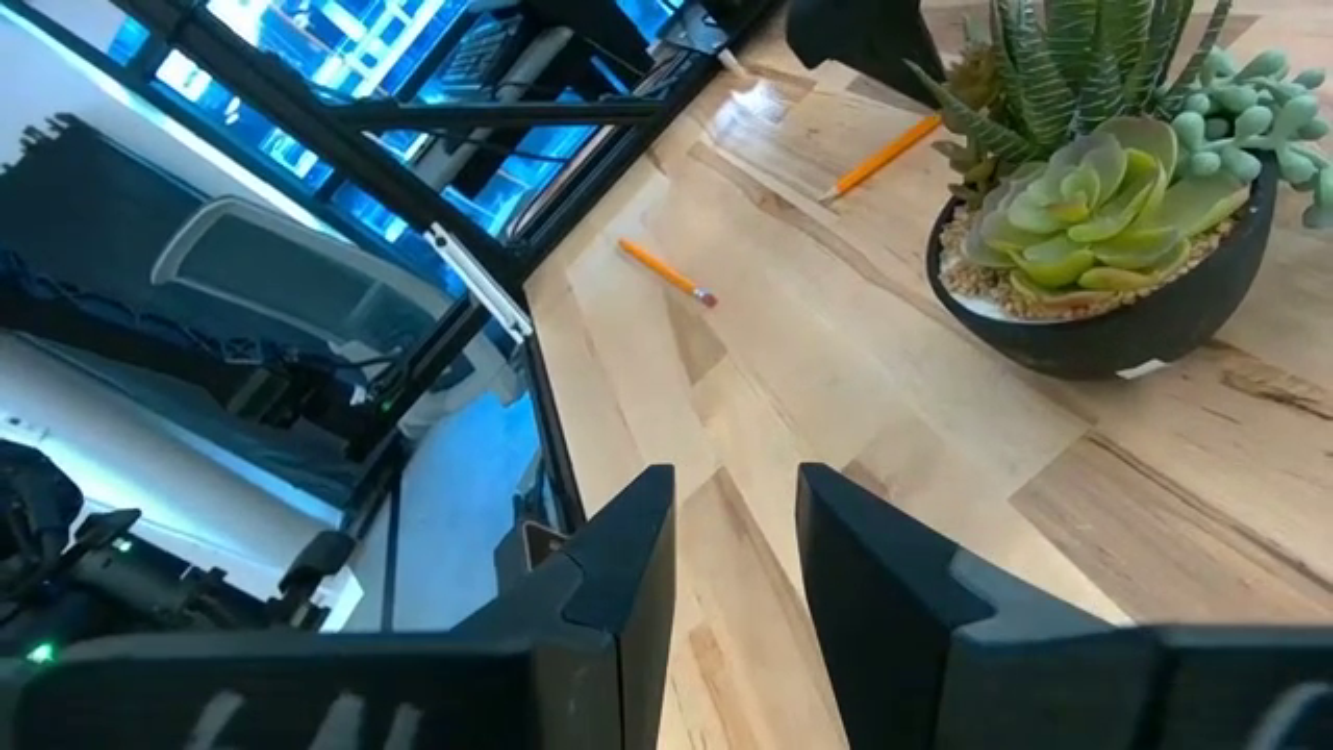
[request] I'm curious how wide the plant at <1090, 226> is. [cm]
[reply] 6.0 cm
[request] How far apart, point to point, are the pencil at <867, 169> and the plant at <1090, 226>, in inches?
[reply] 9.2 in
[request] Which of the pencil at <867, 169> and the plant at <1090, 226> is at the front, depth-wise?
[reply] the plant
